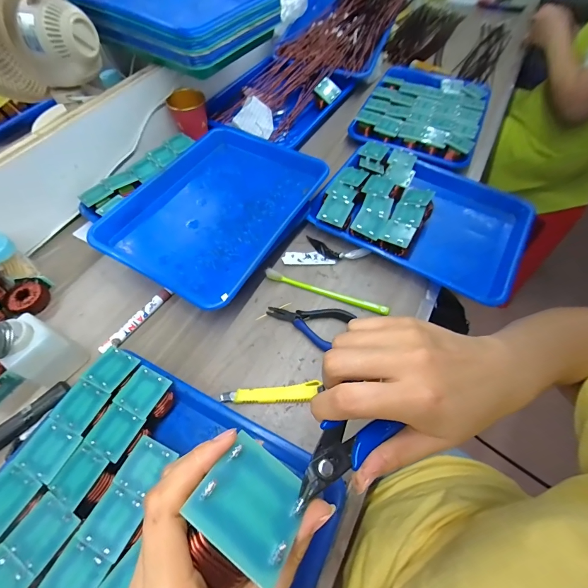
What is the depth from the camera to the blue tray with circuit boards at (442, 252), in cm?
52.3
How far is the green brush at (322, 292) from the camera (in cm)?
46.8
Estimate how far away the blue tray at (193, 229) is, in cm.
51.7
